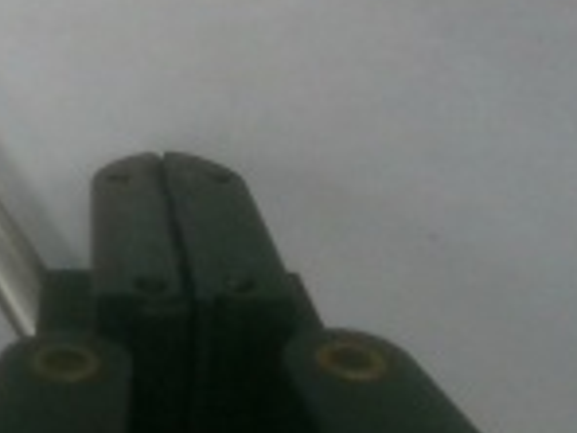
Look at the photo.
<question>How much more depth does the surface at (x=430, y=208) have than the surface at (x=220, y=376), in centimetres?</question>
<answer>around 4.1 cm</answer>
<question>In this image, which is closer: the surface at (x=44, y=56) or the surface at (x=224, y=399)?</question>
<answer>the surface at (x=224, y=399)</answer>
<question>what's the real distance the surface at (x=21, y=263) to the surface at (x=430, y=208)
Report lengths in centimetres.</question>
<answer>around 5.5 cm</answer>
